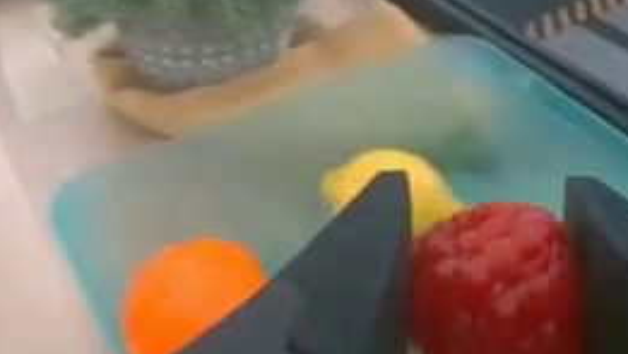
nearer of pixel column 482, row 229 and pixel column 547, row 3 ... Pixel column 482, row 229
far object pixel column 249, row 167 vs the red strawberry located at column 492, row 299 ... Pixel column 249, row 167
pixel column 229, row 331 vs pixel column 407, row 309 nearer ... Pixel column 229, row 331
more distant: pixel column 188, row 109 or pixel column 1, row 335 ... Pixel column 188, row 109
